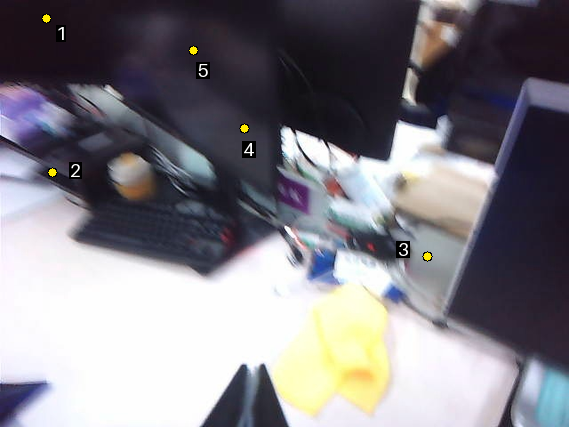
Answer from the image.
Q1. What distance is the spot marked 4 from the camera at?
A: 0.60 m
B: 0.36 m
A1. A

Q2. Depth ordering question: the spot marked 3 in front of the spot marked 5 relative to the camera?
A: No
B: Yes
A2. A

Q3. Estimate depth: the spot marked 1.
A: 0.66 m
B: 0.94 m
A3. B

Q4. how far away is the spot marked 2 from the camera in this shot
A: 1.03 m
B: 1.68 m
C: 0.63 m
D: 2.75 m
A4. A

